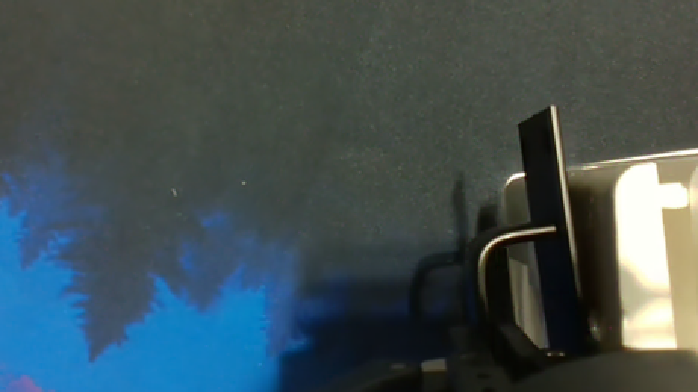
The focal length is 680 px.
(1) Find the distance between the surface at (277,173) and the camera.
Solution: 359 mm
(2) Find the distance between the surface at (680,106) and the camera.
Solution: 368 mm
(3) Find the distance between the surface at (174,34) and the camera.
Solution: 355 mm
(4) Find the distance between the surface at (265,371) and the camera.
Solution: 359 mm
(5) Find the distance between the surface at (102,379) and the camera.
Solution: 355 mm
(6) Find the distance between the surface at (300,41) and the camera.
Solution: 358 mm
